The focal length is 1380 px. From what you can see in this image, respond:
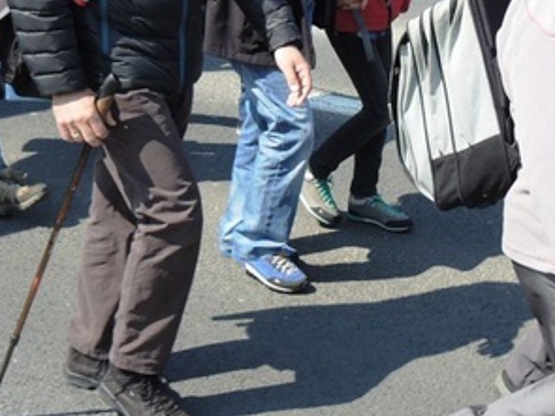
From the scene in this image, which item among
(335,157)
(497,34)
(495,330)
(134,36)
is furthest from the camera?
(335,157)

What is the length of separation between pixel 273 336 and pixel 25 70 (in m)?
1.32

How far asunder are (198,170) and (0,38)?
240 centimetres

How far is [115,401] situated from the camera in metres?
4.04

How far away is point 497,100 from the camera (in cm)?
317

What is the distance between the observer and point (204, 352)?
452 centimetres

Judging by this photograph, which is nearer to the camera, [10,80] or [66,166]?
[10,80]

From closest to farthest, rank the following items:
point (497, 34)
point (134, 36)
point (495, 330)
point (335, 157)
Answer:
point (497, 34), point (134, 36), point (495, 330), point (335, 157)

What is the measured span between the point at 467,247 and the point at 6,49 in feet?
7.32

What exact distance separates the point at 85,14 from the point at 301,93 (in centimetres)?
73

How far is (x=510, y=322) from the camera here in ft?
15.8

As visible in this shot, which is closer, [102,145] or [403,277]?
[102,145]

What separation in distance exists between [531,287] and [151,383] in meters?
1.31

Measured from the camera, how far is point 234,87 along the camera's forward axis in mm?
7694

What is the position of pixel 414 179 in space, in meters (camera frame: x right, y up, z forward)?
(0.35, 0.07, 3.52)

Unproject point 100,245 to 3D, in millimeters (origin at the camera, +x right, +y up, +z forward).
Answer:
(-522, -110, 4106)

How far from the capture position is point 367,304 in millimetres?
4961

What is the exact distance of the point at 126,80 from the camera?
12.4ft

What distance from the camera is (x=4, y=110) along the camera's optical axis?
7.13m

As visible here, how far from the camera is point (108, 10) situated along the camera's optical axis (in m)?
3.75

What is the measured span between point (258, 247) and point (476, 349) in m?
0.91

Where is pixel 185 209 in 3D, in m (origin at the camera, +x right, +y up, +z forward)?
(-0.25, 0.00, 3.82)

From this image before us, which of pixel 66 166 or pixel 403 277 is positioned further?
pixel 66 166
